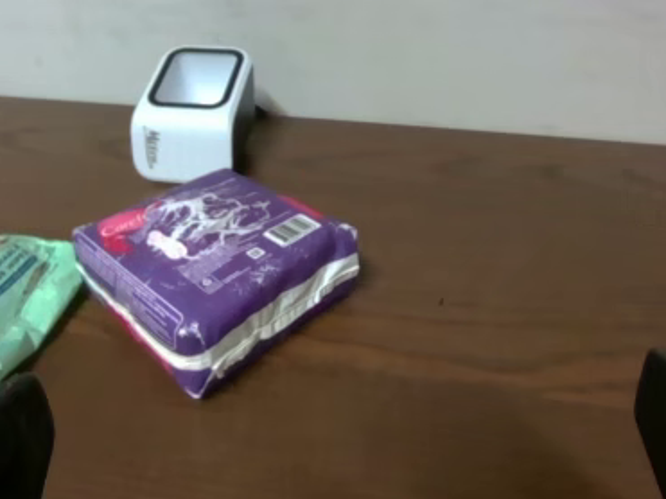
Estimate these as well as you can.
Does `assert z(the white barcode scanner) <= z(the purple pack)` pass, with z the distance along the camera's optical axis?
=> no
If a grayscale depth render shows close things white and distant things black, which would be whiter, the white barcode scanner or the purple pack?
=> the purple pack
If fog creeps into the image from the top edge, which of the white barcode scanner or the purple pack is swallowed first?
=> the white barcode scanner
